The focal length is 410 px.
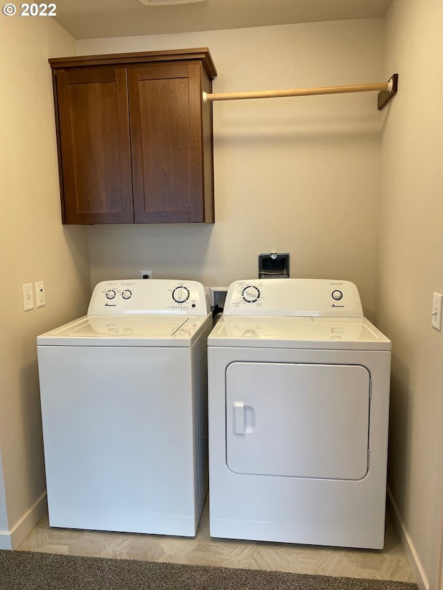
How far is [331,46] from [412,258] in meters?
1.31

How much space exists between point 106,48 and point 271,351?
6.56 ft

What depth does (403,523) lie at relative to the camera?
5.75ft

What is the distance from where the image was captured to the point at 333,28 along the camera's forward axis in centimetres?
218

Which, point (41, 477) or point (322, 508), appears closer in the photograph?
point (322, 508)

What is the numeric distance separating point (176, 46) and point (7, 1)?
88cm

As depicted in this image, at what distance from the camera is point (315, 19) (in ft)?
7.06

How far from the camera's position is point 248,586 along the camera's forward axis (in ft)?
5.09

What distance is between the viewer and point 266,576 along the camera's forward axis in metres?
1.60

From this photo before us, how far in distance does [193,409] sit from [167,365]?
0.72 feet

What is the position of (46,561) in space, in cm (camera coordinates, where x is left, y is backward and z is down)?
(73, -170, 111)

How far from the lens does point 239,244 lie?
2428mm

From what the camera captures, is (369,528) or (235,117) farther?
(235,117)

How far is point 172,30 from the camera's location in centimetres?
226

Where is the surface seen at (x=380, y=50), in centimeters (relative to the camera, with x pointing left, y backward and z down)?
(-84, -217, -130)

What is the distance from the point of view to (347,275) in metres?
2.37

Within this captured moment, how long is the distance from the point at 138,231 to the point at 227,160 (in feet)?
2.24

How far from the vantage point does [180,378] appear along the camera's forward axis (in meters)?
1.68

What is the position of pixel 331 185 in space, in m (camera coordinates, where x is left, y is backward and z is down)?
(-0.63, -2.31, -0.62)

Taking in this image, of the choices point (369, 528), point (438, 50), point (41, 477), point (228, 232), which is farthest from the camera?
point (228, 232)

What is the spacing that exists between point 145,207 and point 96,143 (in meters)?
0.41

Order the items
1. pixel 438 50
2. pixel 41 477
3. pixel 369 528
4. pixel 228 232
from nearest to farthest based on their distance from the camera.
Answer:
pixel 438 50, pixel 369 528, pixel 41 477, pixel 228 232

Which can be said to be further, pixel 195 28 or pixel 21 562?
pixel 195 28
